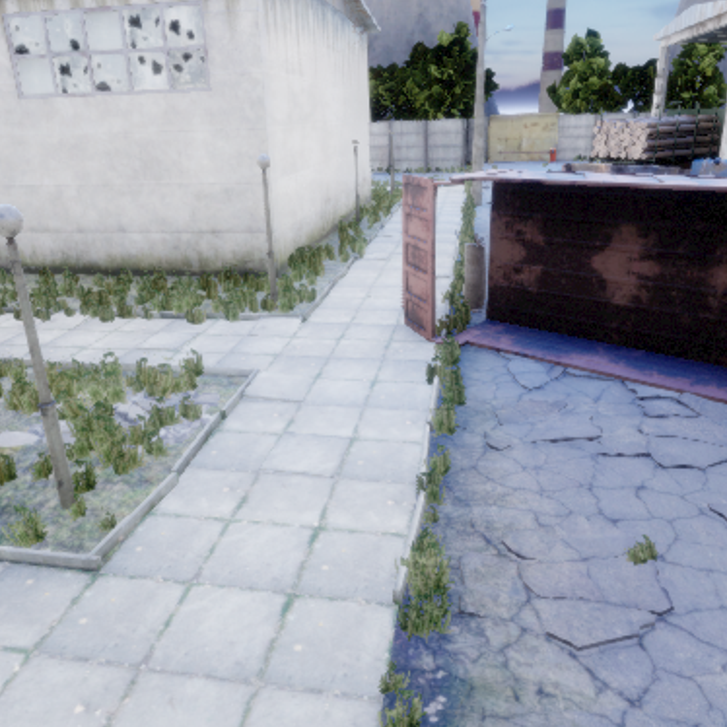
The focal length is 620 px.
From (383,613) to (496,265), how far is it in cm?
834

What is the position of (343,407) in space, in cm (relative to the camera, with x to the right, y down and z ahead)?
(-32, 66, 958)

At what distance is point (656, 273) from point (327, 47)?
636 inches

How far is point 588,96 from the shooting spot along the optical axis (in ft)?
190

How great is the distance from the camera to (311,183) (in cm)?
2048

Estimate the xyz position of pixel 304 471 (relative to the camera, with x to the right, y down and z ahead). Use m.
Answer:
(-0.75, 1.34, 7.87)

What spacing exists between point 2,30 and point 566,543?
18.4 metres

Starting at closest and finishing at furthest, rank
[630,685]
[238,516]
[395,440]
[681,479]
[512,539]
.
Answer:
[630,685] → [512,539] → [238,516] → [681,479] → [395,440]

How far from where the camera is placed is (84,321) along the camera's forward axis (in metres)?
14.0

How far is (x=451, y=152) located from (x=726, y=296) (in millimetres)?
39276

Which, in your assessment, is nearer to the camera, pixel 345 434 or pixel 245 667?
pixel 245 667

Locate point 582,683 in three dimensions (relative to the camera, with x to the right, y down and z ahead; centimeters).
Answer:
(170, 248, 495)

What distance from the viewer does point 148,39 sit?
25.4 meters

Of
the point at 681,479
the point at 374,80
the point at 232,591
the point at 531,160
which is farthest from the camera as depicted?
the point at 531,160

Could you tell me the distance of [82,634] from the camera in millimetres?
5522

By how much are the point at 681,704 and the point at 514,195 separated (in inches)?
356

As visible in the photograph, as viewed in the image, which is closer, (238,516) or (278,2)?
(238,516)

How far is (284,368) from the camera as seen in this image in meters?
11.1

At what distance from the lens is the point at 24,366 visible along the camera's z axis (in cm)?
1095

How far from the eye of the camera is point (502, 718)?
15.4 feet

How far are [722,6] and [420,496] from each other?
1206 inches

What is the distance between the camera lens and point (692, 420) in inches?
347
